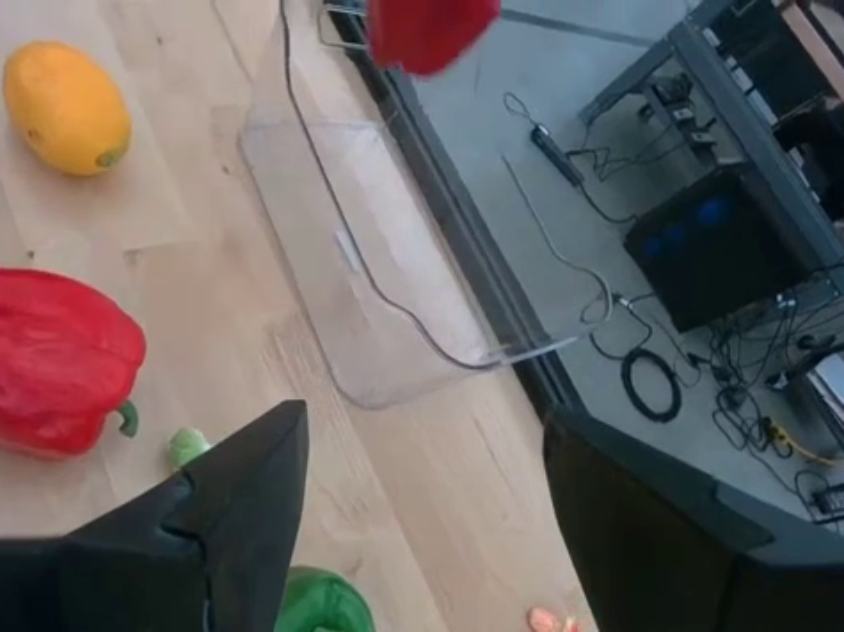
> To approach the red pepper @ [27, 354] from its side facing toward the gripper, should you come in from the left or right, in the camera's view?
right
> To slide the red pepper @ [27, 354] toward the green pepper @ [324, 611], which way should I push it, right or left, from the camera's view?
right
